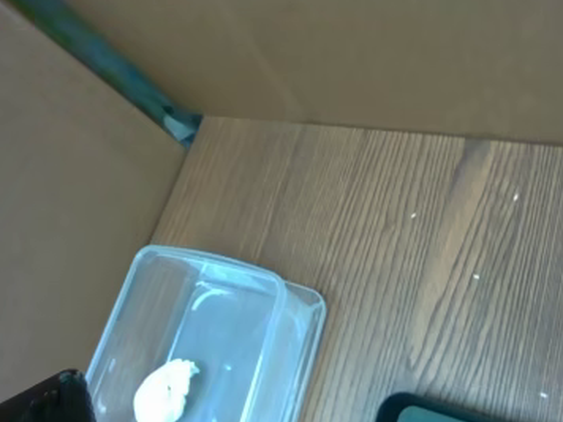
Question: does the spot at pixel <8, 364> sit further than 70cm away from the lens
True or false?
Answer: False

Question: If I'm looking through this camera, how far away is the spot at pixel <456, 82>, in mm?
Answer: 463mm

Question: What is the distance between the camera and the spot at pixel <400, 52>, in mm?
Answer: 452mm

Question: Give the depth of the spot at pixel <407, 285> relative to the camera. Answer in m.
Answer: 0.521m

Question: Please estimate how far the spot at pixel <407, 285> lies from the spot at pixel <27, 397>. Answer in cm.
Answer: 47.2cm

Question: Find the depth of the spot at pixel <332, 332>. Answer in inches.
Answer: 21.2in

